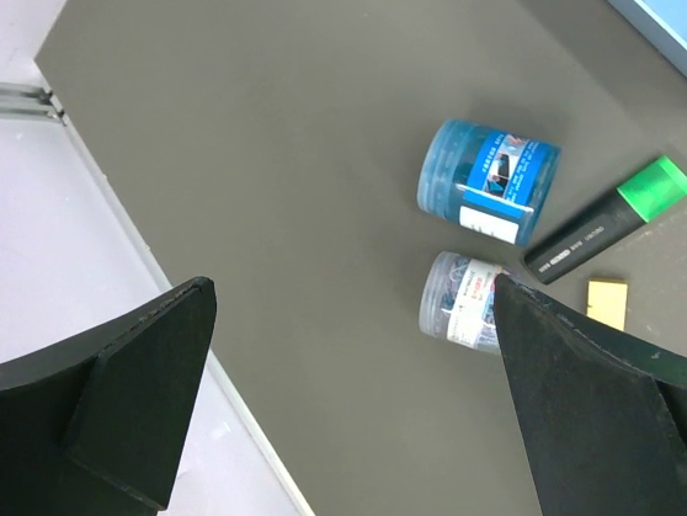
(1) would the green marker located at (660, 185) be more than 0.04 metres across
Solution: No
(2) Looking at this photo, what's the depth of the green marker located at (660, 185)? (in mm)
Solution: ~281 millimetres
